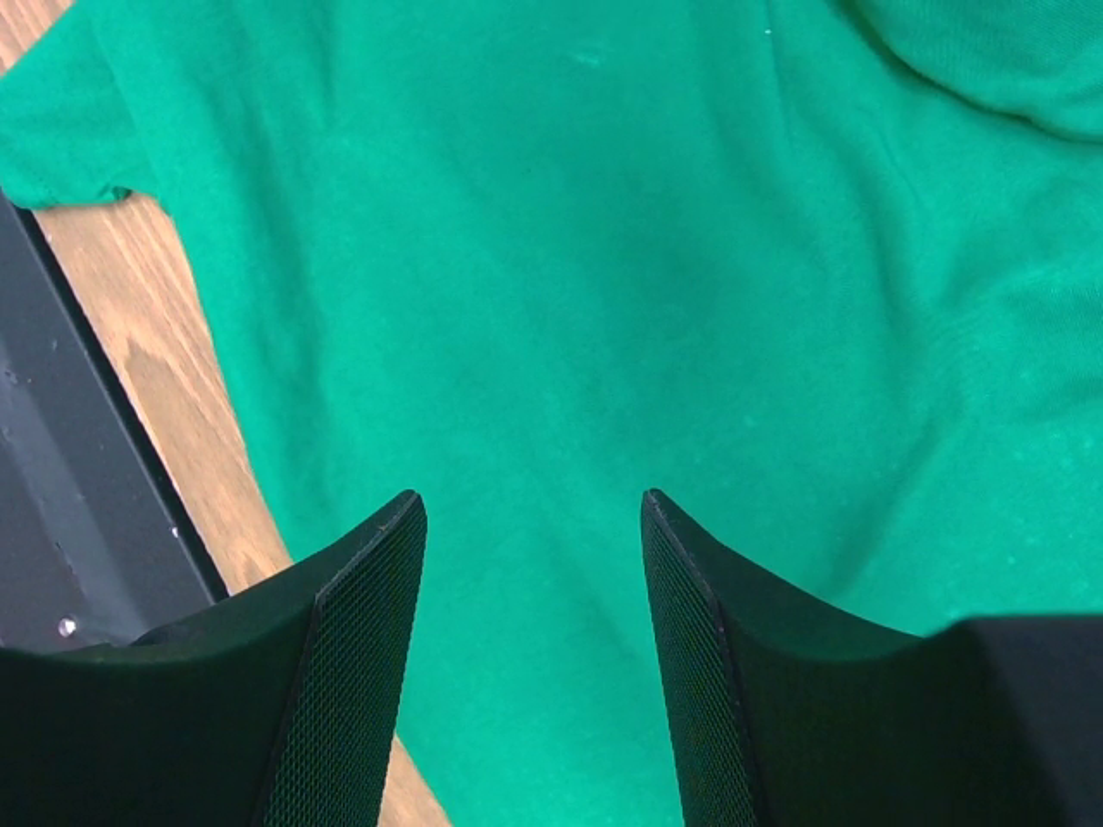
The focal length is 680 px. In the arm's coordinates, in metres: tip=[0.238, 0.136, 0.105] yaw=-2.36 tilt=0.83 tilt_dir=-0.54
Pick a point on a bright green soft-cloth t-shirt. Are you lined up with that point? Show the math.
Bright green soft-cloth t-shirt: at (538, 259)
Where the gripper would land if lowered straight down: (606, 453)
Gap right in the picture ~ -0.024 m
Gap up in the picture ~ 0.067 m
Picture right, in the arm's axes = (cos(yaw), sin(yaw)) = (cos(-2.36), sin(-2.36)) = (-0.710, -0.704)
Picture up, in the arm's axes = (-sin(yaw), cos(yaw)) = (0.704, -0.710)
Move = gap right * picture right + gap up * picture up = -0.024 * (-0.710, -0.704) + 0.067 * (0.704, -0.710) = (0.064, -0.031) m
Goal = tip + move = (0.238, 0.136) + (0.064, -0.031) = (0.302, 0.105) m
Length of the move = sqrt(0.064**2 + (-0.031)**2) = 0.071 m
Lined up (within 0.02 m)? 0.071 >= 0.02, so no
